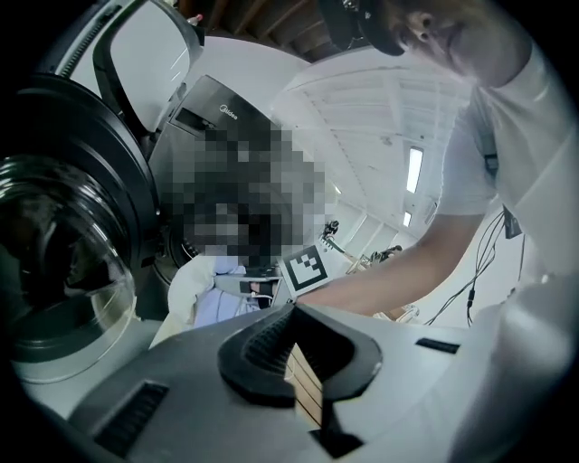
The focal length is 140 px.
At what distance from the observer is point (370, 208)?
4.996 m

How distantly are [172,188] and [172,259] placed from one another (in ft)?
0.698

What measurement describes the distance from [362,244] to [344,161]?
131.98 inches

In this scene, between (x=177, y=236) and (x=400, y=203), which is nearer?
(x=177, y=236)

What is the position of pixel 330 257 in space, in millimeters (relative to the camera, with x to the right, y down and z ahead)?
(959, 553, 3282)

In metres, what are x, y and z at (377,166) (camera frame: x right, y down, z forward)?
(1.974, -1.572, 2.654)

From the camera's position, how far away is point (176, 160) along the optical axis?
22.0cm

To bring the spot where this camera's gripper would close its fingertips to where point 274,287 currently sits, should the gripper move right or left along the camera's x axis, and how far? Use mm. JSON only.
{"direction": "left", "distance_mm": 34}

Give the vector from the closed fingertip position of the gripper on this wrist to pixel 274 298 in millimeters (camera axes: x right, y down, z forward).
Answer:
(-33, 40, 77)

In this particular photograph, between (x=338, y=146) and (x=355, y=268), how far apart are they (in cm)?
379.6

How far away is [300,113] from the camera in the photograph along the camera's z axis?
2417 mm

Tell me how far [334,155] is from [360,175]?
0.965 meters

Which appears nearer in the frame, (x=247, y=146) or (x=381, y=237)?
(x=247, y=146)

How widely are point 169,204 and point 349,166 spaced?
4189mm

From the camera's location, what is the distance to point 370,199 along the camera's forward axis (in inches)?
173.85

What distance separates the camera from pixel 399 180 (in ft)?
8.137

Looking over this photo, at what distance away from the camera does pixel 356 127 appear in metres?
2.013

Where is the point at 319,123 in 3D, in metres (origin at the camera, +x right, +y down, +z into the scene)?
(0.610, -2.443, 2.469)

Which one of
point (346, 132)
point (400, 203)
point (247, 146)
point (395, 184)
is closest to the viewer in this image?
point (247, 146)

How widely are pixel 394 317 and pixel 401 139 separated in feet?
9.153

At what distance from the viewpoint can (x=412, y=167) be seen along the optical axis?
1.535m

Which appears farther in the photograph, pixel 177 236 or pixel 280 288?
pixel 177 236

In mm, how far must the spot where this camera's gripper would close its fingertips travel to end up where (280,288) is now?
84

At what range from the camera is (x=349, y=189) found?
15.501 ft

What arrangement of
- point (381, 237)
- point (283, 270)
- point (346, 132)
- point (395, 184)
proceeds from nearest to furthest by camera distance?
1. point (283, 270)
2. point (346, 132)
3. point (395, 184)
4. point (381, 237)

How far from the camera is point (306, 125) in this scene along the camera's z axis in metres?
2.734

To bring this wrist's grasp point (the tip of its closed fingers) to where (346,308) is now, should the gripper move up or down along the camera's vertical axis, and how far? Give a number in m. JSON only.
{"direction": "down", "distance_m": 0.059}
